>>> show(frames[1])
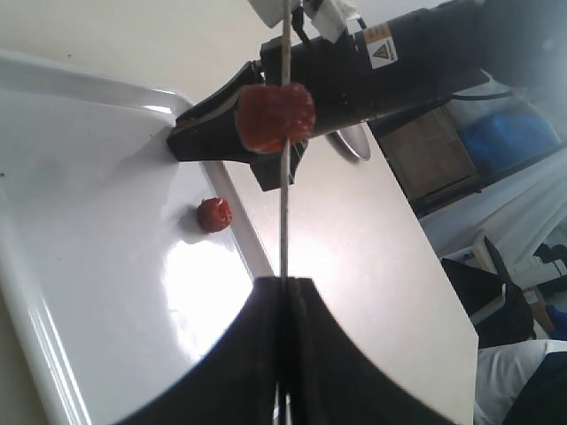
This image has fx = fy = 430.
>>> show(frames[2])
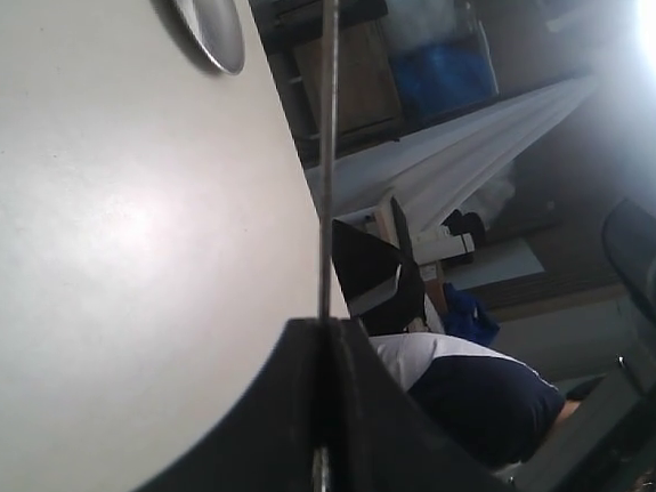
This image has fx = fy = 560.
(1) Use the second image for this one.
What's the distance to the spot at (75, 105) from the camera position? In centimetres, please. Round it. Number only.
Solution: 34
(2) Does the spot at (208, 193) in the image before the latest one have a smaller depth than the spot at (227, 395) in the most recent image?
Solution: Yes.
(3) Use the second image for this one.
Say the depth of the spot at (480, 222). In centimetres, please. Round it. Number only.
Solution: 346
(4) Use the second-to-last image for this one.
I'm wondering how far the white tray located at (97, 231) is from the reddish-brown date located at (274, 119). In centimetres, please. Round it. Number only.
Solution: 16
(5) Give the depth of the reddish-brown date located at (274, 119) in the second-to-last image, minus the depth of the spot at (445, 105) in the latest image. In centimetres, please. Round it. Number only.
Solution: -334
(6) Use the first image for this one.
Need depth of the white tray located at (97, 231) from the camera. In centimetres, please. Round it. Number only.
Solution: 24
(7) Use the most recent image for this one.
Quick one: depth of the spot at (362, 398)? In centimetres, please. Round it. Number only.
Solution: 9
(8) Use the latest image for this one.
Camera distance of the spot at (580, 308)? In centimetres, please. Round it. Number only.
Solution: 341
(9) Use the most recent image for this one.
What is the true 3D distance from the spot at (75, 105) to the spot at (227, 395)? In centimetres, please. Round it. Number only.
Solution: 23
